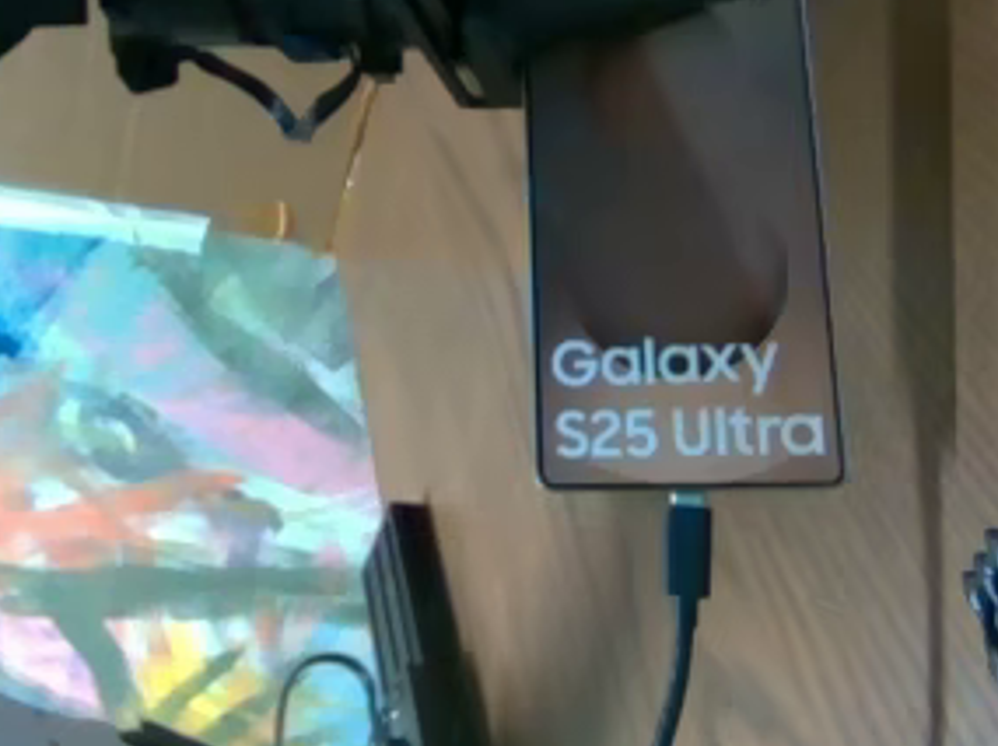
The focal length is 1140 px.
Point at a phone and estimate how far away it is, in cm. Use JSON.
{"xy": [688, 376], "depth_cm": 28.2}
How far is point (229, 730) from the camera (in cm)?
136.3
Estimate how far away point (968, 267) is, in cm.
28.0
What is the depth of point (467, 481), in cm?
57.5
